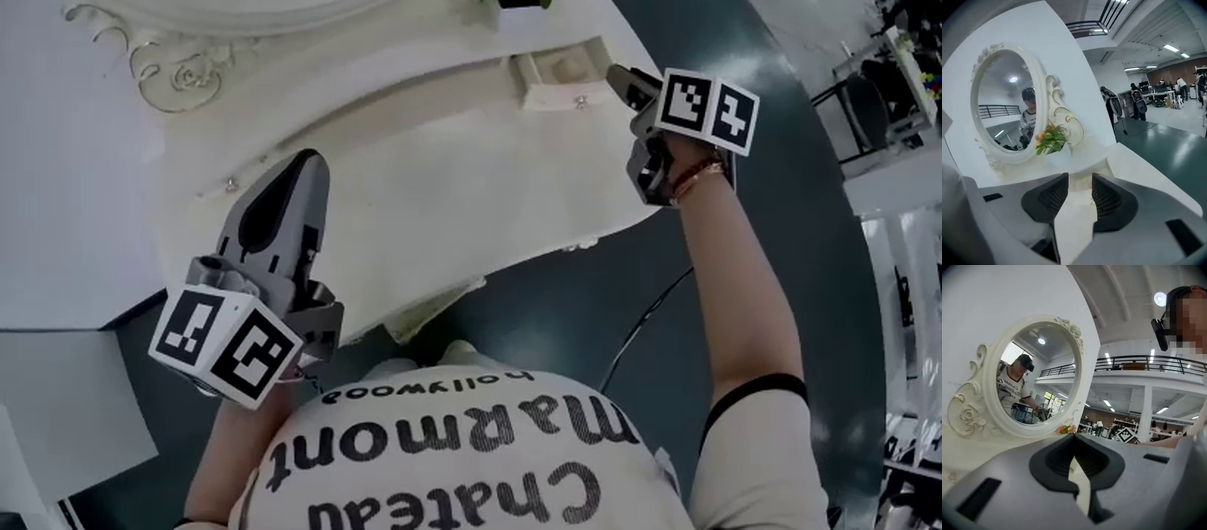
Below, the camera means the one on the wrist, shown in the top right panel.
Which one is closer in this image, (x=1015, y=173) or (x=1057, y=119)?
(x=1057, y=119)

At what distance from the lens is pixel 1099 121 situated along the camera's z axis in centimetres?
34.0

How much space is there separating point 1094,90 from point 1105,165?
0.31 meters

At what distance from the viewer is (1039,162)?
357 millimetres

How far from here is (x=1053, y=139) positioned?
0.23 metres

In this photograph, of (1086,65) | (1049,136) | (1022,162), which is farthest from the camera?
(1022,162)

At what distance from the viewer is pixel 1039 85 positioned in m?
0.26

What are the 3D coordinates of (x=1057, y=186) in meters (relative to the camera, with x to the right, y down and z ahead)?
(-0.020, 0.061, 0.078)

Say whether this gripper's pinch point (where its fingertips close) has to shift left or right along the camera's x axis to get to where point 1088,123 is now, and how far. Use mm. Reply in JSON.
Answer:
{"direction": "right", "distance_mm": 60}

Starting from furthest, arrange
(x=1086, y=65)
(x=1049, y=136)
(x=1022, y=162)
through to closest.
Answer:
(x=1022, y=162) → (x=1086, y=65) → (x=1049, y=136)

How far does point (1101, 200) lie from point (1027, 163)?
0.41m

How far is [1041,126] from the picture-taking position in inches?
11.96

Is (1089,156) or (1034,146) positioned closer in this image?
(1089,156)

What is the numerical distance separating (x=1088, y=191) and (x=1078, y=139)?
0.20m

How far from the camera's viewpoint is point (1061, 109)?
29.5 centimetres

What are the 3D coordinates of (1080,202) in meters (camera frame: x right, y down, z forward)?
(0.014, 0.213, 0.186)

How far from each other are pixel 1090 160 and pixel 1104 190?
182mm

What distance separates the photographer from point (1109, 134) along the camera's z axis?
0.36 meters

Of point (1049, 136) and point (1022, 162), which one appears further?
point (1022, 162)

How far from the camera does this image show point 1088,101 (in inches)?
12.22

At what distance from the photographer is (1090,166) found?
232 mm

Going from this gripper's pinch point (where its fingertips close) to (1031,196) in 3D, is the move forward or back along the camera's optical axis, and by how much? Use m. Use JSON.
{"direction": "back", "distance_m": 0.058}

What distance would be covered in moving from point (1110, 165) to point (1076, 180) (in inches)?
5.13

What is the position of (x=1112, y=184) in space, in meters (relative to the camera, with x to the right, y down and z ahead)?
(0.037, 0.052, 0.063)

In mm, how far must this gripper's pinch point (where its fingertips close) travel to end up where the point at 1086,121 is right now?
247

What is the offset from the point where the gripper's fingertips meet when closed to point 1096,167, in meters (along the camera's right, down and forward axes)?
(0.071, 0.061, 0.129)

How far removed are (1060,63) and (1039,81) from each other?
0.12 meters
